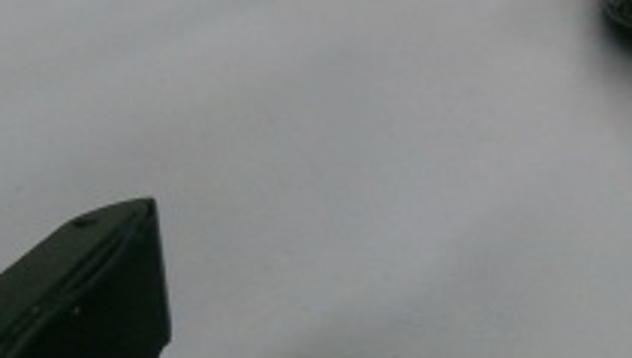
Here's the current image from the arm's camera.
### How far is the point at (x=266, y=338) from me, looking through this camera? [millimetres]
141 millimetres

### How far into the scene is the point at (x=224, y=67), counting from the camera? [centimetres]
18.8 centimetres

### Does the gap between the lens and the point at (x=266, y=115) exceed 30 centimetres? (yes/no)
no

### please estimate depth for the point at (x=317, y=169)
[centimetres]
16.7 centimetres

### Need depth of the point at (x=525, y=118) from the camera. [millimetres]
178 millimetres

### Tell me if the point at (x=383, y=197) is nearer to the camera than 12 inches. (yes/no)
yes

